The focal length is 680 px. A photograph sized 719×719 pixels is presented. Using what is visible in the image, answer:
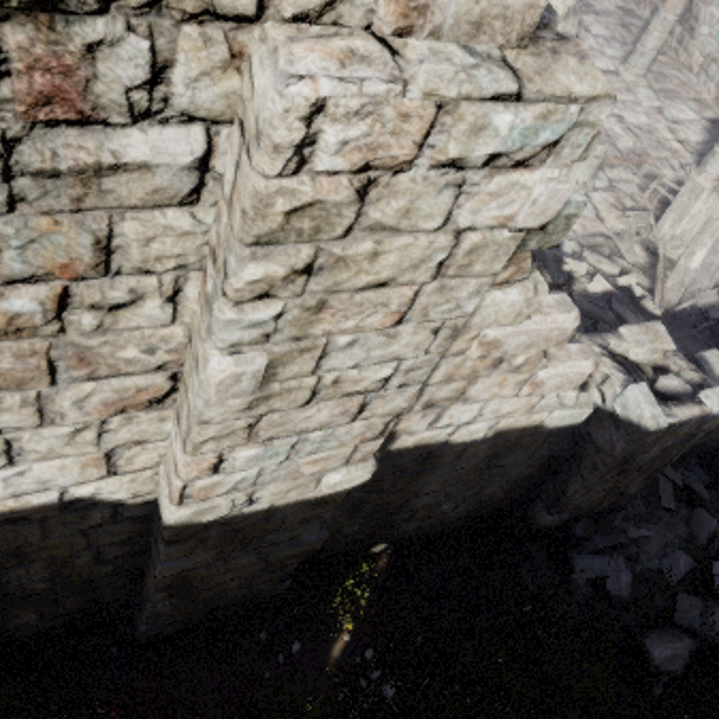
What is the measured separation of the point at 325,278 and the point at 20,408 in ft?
5.83

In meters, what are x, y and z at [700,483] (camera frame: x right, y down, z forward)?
(5.10, 1.83, 9.95)

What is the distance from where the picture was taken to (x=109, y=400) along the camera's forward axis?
3839 millimetres

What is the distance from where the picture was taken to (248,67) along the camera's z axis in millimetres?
2132

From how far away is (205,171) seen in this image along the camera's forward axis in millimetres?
2540

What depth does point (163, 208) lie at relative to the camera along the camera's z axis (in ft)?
8.72

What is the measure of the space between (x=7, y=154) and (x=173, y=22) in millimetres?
713

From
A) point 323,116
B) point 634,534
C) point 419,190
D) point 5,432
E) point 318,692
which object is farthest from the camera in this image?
point 634,534

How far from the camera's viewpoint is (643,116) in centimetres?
1494

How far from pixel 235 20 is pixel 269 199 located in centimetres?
58

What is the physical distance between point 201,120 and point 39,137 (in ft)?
1.58

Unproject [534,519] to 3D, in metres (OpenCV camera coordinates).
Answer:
(2.19, 1.92, 8.60)

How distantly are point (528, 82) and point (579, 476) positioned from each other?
6252 millimetres

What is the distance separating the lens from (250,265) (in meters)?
2.61

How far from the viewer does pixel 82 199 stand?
8.28ft

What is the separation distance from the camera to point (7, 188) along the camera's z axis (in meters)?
2.40

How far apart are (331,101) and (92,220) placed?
1.11 metres

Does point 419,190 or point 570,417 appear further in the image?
point 570,417

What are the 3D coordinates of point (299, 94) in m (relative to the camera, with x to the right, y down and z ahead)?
(-0.17, -0.77, 1.94)

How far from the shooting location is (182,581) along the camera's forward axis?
6094 millimetres

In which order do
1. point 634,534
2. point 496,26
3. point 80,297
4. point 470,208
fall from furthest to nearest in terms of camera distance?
point 634,534, point 80,297, point 470,208, point 496,26

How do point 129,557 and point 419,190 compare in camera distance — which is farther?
point 129,557

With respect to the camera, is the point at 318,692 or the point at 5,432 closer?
the point at 5,432
